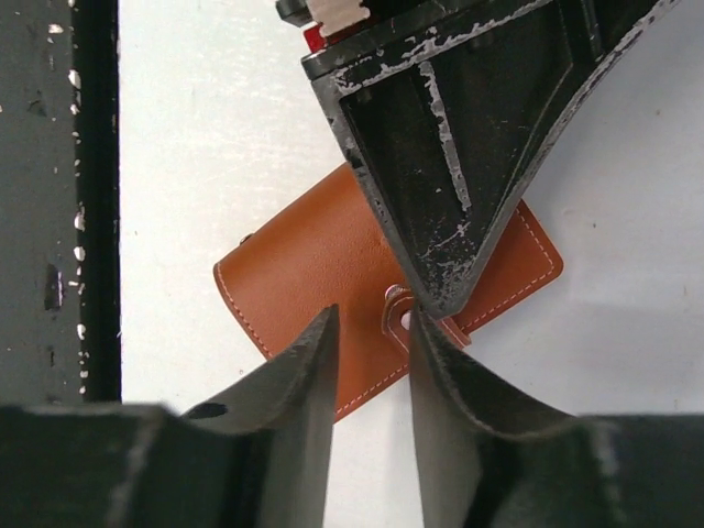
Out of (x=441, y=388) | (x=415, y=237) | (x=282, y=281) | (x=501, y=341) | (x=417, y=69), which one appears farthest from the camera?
(x=501, y=341)

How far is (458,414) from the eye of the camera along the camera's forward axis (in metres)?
0.07

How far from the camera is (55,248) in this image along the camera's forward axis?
0.20 metres

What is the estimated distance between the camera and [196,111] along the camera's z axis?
0.18 metres

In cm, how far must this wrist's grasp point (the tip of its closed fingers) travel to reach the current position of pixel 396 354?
2.7

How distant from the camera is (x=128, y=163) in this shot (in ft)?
0.62

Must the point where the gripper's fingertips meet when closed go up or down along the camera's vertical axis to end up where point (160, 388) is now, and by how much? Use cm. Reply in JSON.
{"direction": "down", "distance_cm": 3.7}

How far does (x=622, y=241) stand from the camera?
17.9cm

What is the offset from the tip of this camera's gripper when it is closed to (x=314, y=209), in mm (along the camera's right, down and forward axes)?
(-20, -36, 21)

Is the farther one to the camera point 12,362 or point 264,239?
point 12,362

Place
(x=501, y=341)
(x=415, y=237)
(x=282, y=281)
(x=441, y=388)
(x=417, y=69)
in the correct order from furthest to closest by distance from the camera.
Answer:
(x=501, y=341) → (x=282, y=281) → (x=415, y=237) → (x=417, y=69) → (x=441, y=388)

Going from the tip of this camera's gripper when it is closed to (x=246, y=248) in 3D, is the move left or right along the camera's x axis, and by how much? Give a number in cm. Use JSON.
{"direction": "left", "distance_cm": 4.5}

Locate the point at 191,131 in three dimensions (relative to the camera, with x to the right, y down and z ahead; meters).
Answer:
(-0.061, -0.051, 0.184)

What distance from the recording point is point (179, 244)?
0.20 meters

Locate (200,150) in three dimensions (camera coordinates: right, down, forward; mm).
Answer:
(-58, -44, 186)

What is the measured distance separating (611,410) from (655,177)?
9.8cm

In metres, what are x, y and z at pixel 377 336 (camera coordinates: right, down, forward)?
(0.010, 0.026, 0.170)

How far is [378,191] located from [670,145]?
12.7 centimetres

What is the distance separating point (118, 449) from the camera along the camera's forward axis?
32mm

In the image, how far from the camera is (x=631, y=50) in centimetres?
16.4

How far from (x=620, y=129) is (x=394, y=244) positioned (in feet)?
0.35

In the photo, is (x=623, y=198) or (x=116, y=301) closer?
(x=623, y=198)

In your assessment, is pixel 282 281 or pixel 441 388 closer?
pixel 441 388

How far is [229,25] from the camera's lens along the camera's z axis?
175mm

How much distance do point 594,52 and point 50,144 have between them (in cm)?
19.1

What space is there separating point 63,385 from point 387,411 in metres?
0.14

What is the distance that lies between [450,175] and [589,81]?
39 mm
